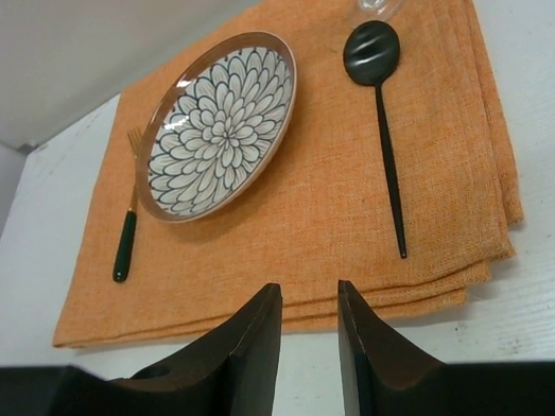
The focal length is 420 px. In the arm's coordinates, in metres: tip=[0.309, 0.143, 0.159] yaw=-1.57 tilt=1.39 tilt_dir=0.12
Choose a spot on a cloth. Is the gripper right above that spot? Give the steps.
Cloth: pixel (311, 226)
Where the gripper would land: (436, 357)
Gap right in the image ≈ -0.077 m
Gap up in the image ≈ 0.103 m
Image right, in the arm's axes = (cos(yaw), sin(yaw)) = (cos(-1.57), sin(-1.57)) = (0.001, -1.000)
Image up, in the arm's axes = (-sin(yaw), cos(yaw)) = (1.000, 0.001)
Move = gap right × image right + gap up × image up = -0.077 × (0.001, -1.000) + 0.103 × (1.000, 0.001) = (0.103, 0.077) m
Goal = tip + move = (0.309, 0.143) + (0.103, 0.077) = (0.412, 0.220) m
Length of the move = √(0.103² + 0.077²) = 0.129 m
Lined up (within 0.02 m)? 0.129 ≥ 0.02, so no
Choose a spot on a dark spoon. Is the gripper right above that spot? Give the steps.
Dark spoon: pixel (371, 46)
Where the gripper would land: (436, 357)
Gap right in the image ≈ -0.006 m
Gap up in the image ≈ 0.236 m
Image right, in the arm's axes = (cos(yaw), sin(yaw)) = (cos(-1.57), sin(-1.57)) = (0.001, -1.000)
Image up, in the arm's axes = (-sin(yaw), cos(yaw)) = (1.000, 0.001)
Move = gap right × image right + gap up × image up = -0.006 × (0.001, -1.000) + 0.236 × (1.000, 0.001) = (0.236, 0.006) m
Goal = tip + move = (0.309, 0.143) + (0.236, 0.006) = (0.545, 0.149) m
Length of the move = √(0.236² + 0.006²) = 0.236 m
Lined up (within 0.02 m)? 0.236 ≥ 0.02, so no
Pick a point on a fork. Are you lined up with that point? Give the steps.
Fork: pixel (122, 263)
Where the gripper would land: (436, 357)
Gap right in the image ≈ -0.308 m
Gap up in the image ≈ 0.126 m
Image right, in the arm's axes = (cos(yaw), sin(yaw)) = (cos(-1.57), sin(-1.57)) = (0.001, -1.000)
Image up, in the arm's axes = (-sin(yaw), cos(yaw)) = (1.000, 0.001)
Move = gap right × image right + gap up × image up = -0.308 × (0.001, -1.000) + 0.126 × (1.000, 0.001) = (0.126, 0.308) m
Goal = tip + move = (0.309, 0.143) + (0.126, 0.308) = (0.435, 0.451) m
Length of the move = √(0.126² + 0.308²) = 0.333 m
Lined up (within 0.02 m)? 0.333 ≥ 0.02, so no
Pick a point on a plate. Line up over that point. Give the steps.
Plate: pixel (217, 128)
Where the gripper would land: (436, 357)
Gap right in the image ≈ -0.189 m
Gap up in the image ≈ 0.248 m
Image right, in the arm's axes = (cos(yaw), sin(yaw)) = (cos(-1.57), sin(-1.57)) = (0.001, -1.000)
Image up, in the arm's axes = (-sin(yaw), cos(yaw)) = (1.000, 0.001)
Move = gap right × image right + gap up × image up = -0.189 × (0.001, -1.000) + 0.248 × (1.000, 0.001) = (0.248, 0.189) m
Goal = tip + move = (0.309, 0.143) + (0.248, 0.189) = (0.557, 0.332) m
Length of the move = √(0.248² + 0.189²) = 0.312 m
Already lined up (within 0.02 m)? 0.312 ≥ 0.02, so no
